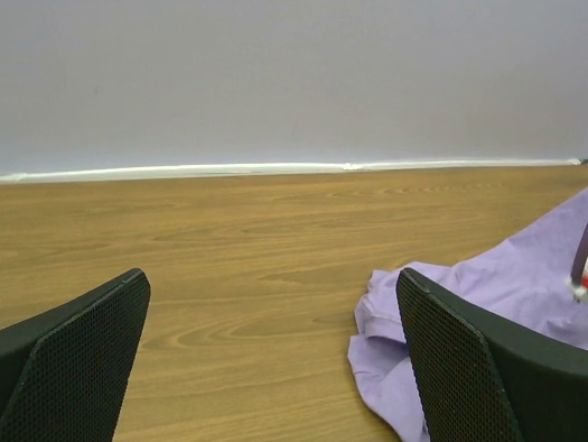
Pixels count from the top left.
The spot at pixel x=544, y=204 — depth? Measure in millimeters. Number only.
768

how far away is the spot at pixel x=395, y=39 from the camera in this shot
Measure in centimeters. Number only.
68.0

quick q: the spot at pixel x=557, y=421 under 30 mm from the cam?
no

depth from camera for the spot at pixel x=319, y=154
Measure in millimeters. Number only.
777

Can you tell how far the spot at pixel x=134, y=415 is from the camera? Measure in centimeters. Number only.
39.3

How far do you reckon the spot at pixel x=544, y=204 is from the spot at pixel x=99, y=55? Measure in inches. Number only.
29.7

